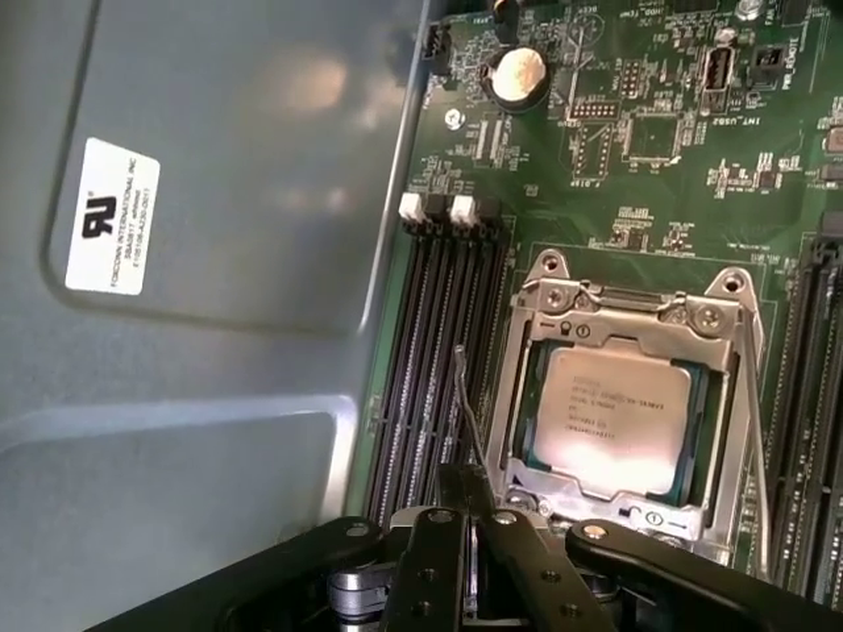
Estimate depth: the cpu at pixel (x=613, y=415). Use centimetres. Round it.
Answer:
16cm.
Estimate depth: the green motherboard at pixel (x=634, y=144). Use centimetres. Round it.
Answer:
17cm.
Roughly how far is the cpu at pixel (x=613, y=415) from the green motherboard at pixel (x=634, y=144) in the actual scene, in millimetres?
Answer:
89mm.
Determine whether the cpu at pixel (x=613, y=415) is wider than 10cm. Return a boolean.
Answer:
False
